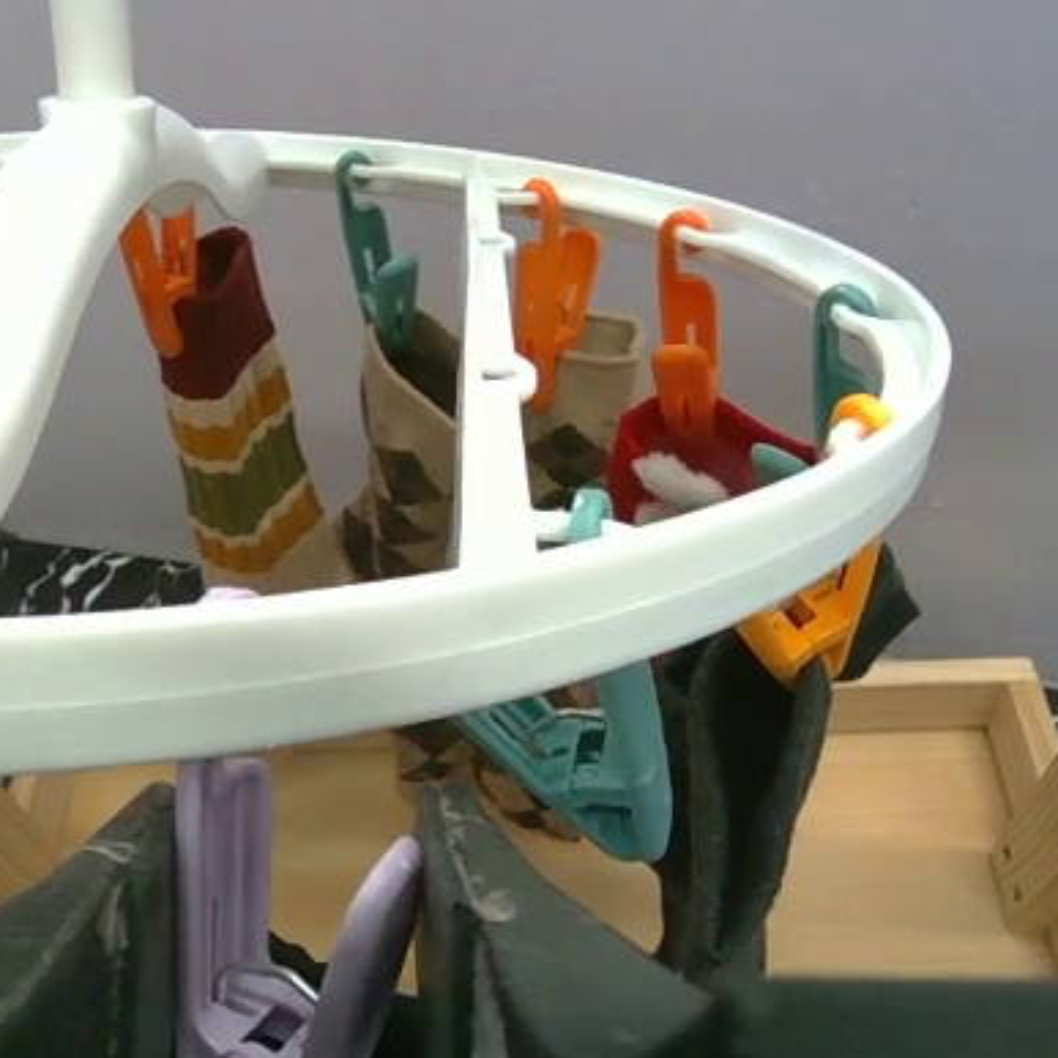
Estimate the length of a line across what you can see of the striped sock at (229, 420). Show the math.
Physical size ≈ 5.0 cm
Endpoints: (173, 437), (294, 402)
Size in pixels = √((294 - 173)² + (437 - 402)²) = 126 px
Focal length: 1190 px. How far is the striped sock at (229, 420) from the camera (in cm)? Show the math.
Depth = focal length × physical size / size in pixels = 1190 × 5.0 / 126 = 47.2 cm
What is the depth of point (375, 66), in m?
0.531
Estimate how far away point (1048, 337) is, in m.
0.532
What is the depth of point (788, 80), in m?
0.482
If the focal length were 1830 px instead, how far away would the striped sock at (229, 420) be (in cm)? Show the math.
Depth = focal length × physical size / size in pixels = 1830 × 5.0 / 126 = 72.6 cm
